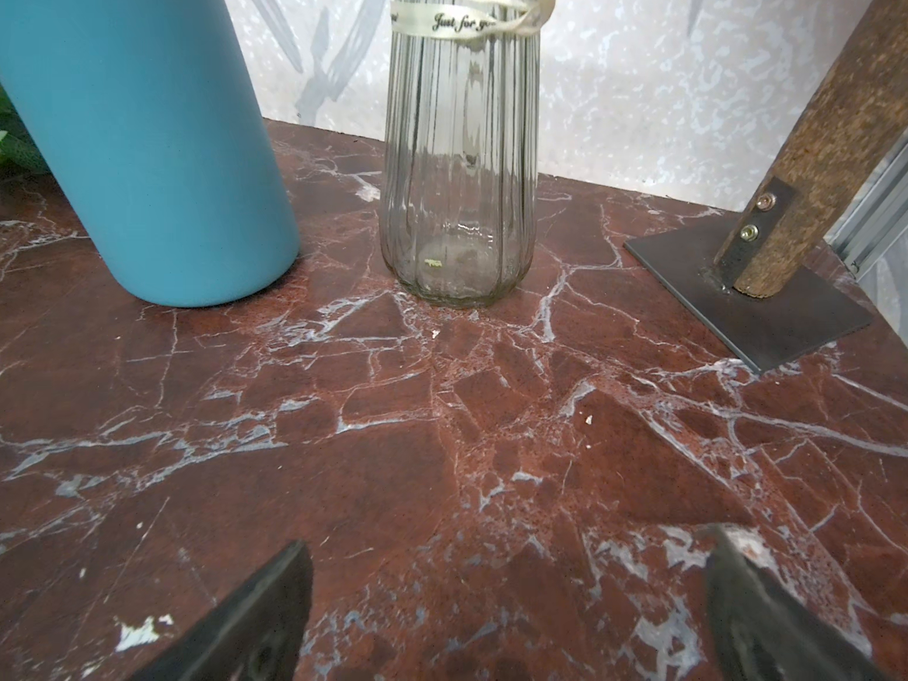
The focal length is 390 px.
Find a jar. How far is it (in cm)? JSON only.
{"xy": [462, 98], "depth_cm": 18.1}
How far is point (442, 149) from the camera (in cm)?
19.5
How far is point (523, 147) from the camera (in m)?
0.207
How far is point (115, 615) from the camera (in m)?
0.137
